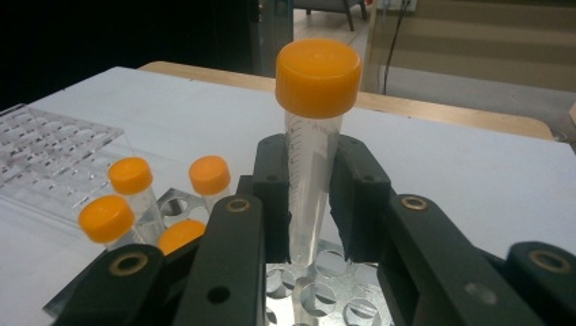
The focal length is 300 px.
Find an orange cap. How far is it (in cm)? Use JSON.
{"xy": [318, 67], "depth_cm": 6.3}
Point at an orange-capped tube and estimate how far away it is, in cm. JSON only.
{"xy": [208, 173], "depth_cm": 15.5}
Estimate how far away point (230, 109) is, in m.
0.474
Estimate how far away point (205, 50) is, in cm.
143.0
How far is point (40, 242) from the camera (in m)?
0.279
